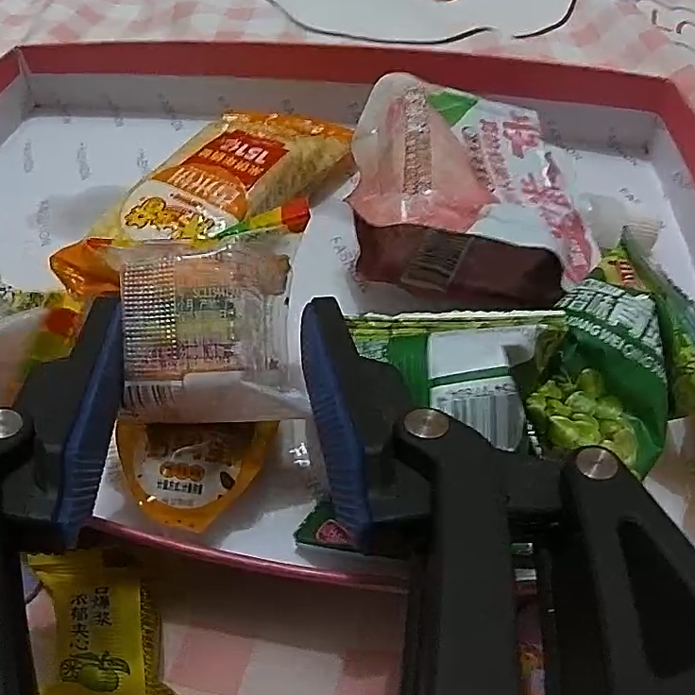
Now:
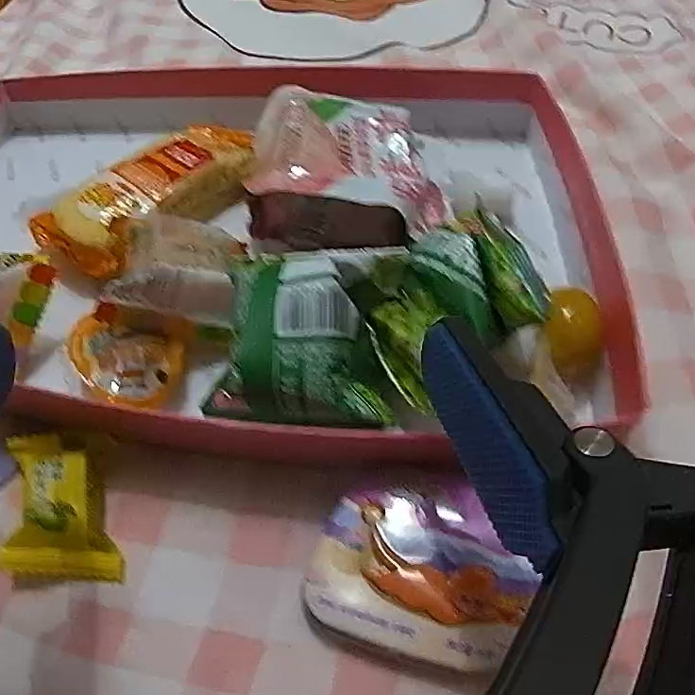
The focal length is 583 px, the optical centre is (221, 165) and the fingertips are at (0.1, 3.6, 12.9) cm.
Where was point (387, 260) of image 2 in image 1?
[549, 329]
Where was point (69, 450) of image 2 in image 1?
[116, 575]
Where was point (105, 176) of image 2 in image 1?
[155, 185]
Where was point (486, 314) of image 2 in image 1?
[666, 403]
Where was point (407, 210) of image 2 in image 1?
[563, 253]
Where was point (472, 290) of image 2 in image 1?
[655, 372]
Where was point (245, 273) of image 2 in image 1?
[373, 342]
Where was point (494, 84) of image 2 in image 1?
[615, 86]
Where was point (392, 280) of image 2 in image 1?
[549, 354]
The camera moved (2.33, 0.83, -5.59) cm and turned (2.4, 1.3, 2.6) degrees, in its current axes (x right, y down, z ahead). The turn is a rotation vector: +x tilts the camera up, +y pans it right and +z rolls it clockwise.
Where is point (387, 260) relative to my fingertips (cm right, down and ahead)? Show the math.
Match in image 1: (549, 329)
Lens distortion: too large to triangulate
Estimated depth ≈ 16.3 cm
Right of the camera ≈ 4.8 cm
Down from the camera ≈ 2.7 cm
Offset = (right, down, depth) - fingertips = (4.8, 2.7, 16.3) - (0.1, 3.6, 12.9) = (4.7, -0.9, 3.4) cm
Between the fingers? no
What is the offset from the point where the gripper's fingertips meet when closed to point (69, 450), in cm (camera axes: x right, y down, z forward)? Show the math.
Match in image 1: (116, 575)
Lens distortion: too large to triangulate
Estimated depth ≈ 14.9 cm
Right of the camera ≈ -4.4 cm
Down from the camera ≈ 8.2 cm
Offset = (right, down, depth) - fingertips = (-4.4, 8.2, 14.9) - (0.1, 3.6, 12.9) = (-4.5, 4.6, 2.0) cm
Between the fingers? no
